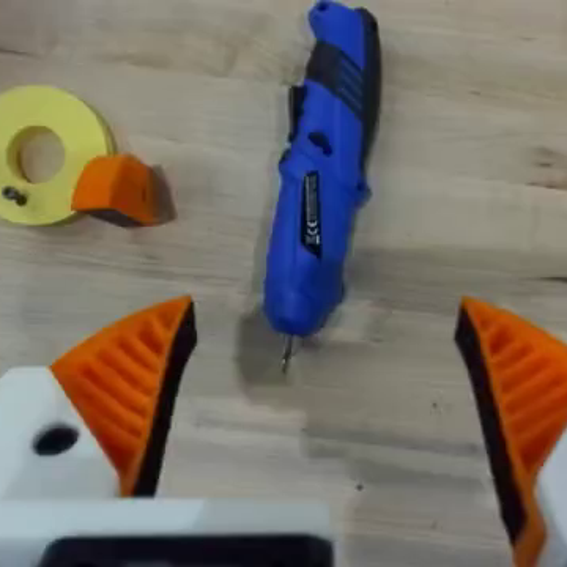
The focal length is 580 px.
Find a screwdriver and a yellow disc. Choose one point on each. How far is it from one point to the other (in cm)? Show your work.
Screwdriver: pixel (320, 174), depth ≈ 33.7 cm
Yellow disc: pixel (37, 153), depth ≈ 37.3 cm
Gap in the image plane ≈ 18.4 cm
Depth gap = 37.3 - 33.7 = 3.6 cm
Distance = √(gap in the image plane² + depth gap²) = √(18.4² + 3.6²) = 18.7 cm
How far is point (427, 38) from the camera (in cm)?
38.2
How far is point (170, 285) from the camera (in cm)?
37.6
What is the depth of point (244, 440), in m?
0.374
